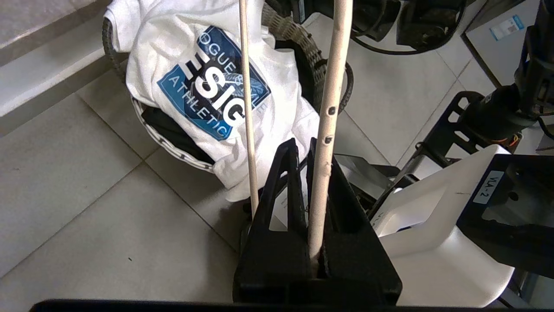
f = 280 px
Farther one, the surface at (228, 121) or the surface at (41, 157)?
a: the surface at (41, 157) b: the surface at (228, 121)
a
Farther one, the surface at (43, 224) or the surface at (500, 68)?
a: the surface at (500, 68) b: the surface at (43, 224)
a
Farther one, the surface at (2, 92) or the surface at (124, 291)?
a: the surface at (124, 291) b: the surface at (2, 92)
a
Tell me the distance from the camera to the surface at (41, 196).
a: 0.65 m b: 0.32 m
a
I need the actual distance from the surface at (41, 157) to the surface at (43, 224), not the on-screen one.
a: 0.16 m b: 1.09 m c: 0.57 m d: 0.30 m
a
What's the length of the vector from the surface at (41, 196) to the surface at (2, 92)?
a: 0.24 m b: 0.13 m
a
